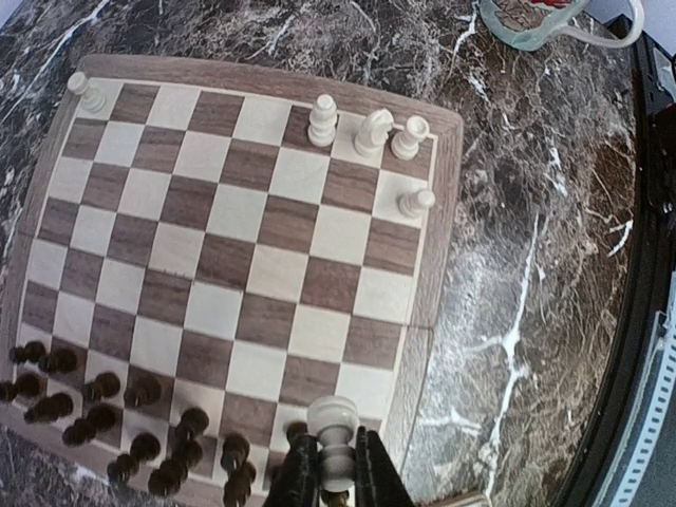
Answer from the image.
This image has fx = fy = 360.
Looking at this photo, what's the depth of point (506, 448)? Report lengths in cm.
22.3 cm

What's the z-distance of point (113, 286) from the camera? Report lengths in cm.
19.2 cm

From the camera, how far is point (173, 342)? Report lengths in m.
0.191 m

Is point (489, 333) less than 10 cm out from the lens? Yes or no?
no

